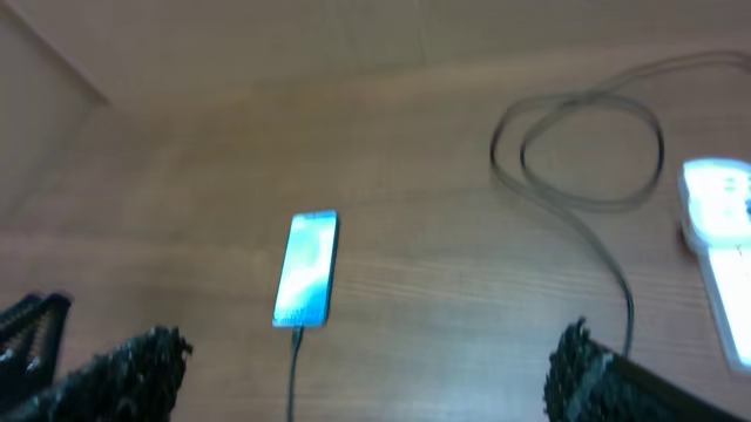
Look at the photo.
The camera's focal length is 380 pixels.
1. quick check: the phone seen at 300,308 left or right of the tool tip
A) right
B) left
B) left
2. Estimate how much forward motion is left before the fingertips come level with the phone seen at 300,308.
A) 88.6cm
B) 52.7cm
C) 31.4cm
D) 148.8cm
C) 31.4cm
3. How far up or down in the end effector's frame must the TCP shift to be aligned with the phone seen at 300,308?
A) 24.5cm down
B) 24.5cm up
A) 24.5cm down
